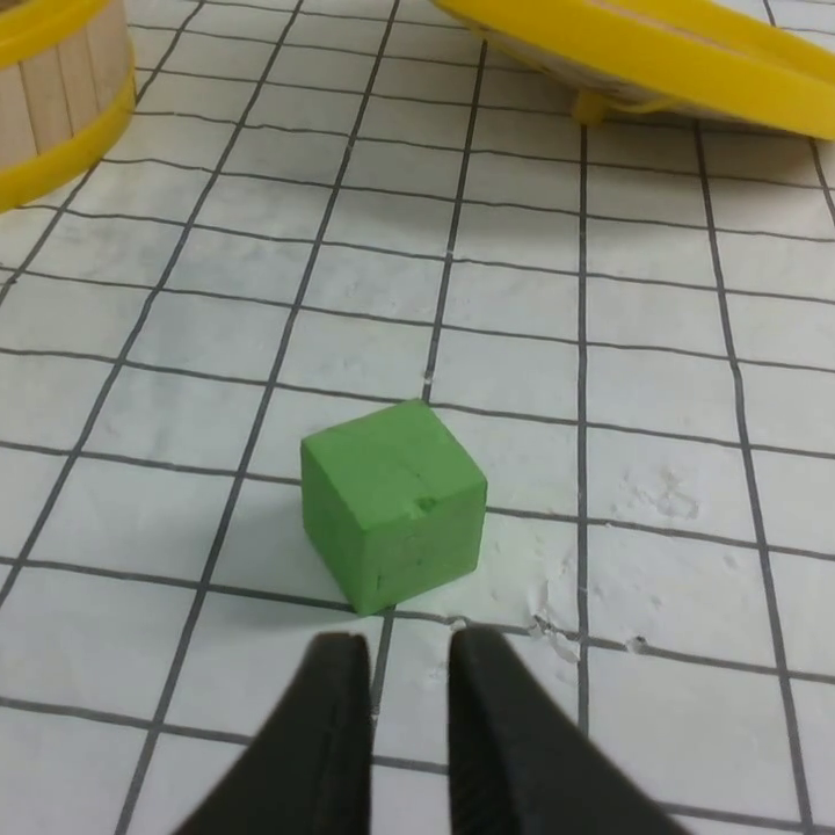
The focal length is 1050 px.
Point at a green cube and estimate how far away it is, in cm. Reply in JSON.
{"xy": [390, 473], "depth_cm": 25.1}
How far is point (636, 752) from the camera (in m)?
0.240
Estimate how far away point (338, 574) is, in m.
0.268
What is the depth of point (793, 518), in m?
0.294
